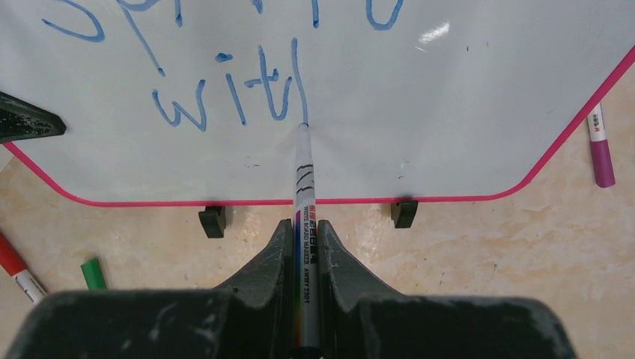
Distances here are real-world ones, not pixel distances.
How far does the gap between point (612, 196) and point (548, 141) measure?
0.156 m

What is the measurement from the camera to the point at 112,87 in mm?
166

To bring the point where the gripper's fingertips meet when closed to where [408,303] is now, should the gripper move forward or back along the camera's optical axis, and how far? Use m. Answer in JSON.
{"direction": "back", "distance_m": 0.116}

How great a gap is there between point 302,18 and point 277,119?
6.0 cm

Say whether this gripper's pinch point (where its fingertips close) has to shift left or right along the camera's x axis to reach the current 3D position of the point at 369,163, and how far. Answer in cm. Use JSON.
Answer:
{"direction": "right", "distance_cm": 3.8}

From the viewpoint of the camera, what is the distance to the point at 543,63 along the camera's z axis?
0.503 feet

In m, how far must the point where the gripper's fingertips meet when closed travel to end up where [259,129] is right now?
0.072

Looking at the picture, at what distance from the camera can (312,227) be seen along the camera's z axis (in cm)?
12.7

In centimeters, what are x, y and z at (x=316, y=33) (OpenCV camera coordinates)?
(-0.1, -6.6, 14.3)

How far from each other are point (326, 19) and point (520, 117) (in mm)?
123

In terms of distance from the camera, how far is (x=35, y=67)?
0.156m

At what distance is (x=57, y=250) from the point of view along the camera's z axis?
0.273 metres

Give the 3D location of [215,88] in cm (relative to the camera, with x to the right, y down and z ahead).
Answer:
(-5.3, -4.8, 16.7)

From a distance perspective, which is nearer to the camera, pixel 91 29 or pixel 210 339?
pixel 210 339

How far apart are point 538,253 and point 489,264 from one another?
4.7 cm

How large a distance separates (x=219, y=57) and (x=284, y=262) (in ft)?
0.354

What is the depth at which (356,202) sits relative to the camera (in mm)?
250

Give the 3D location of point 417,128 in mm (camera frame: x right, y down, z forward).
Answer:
(58, -31, 188)

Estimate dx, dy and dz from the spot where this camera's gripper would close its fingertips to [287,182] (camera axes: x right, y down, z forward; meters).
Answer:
(-0.018, -0.020, 0.081)

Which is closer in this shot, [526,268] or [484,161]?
[484,161]

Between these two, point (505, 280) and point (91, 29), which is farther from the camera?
point (505, 280)

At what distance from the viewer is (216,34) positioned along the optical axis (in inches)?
5.64

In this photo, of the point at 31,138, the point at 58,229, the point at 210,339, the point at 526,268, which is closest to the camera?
the point at 210,339

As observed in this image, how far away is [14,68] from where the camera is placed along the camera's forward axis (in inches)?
6.16

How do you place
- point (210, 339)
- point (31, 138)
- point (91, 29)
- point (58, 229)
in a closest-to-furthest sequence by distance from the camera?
point (210, 339), point (91, 29), point (31, 138), point (58, 229)

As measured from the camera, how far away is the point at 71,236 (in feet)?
0.894

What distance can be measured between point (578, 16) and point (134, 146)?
9.44 inches
